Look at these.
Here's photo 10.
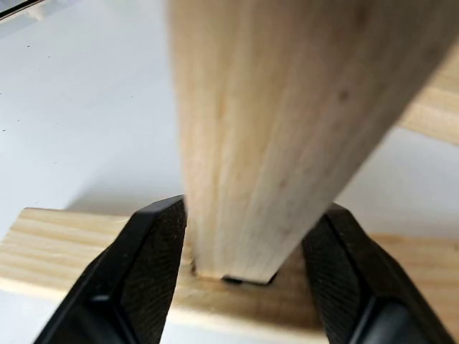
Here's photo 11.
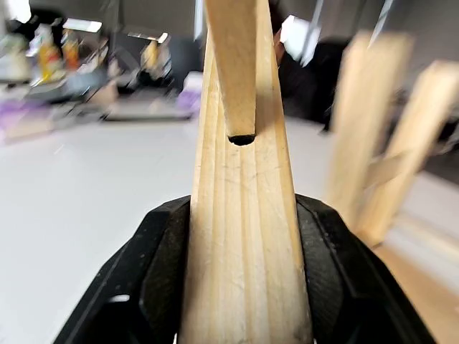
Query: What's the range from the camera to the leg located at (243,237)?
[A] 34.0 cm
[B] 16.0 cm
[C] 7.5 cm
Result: C
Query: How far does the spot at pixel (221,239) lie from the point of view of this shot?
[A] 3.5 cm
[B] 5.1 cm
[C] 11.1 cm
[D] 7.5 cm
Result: D
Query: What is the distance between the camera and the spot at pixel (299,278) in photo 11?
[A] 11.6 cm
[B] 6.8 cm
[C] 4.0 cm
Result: B
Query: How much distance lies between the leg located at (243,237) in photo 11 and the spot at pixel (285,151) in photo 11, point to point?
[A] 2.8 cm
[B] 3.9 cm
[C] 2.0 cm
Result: B
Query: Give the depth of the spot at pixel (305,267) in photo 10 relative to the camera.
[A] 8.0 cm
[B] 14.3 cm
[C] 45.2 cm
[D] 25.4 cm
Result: A
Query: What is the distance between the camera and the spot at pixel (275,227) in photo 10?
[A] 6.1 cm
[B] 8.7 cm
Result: A
